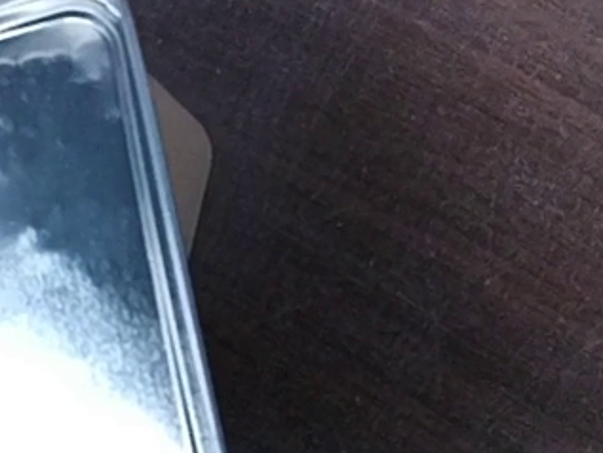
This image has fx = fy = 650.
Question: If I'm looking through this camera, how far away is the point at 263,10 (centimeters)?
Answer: From where the picture was taken, the point at 263,10 is about 14.5 cm away.

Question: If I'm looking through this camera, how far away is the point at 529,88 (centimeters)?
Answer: From where the picture was taken, the point at 529,88 is about 14.0 cm away.

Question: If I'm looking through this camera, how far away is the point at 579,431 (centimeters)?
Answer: From where the picture was taken, the point at 579,431 is about 13.5 cm away.

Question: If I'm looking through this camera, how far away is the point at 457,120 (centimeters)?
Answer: From where the picture was taken, the point at 457,120 is about 14.1 cm away.

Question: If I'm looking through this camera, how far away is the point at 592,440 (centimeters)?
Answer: From where the picture was taken, the point at 592,440 is about 13.4 cm away.

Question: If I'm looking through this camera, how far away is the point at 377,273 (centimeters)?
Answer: From where the picture was taken, the point at 377,273 is about 14.0 cm away.

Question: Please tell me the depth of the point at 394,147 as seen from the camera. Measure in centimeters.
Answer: The z-distance from the camera to the point at 394,147 is 14.1 cm.

